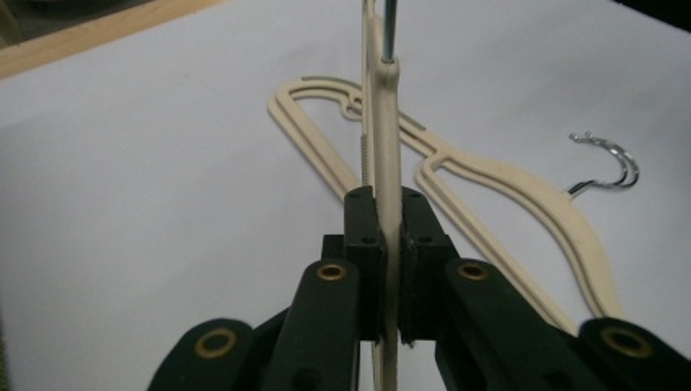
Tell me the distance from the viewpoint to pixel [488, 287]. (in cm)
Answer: 7 centimeters
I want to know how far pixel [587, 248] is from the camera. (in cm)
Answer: 23 centimeters
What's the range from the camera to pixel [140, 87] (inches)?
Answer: 13 inches
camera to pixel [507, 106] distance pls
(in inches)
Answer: 12 inches
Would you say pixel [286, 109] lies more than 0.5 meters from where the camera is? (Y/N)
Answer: N
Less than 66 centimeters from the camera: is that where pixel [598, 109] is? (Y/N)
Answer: Y
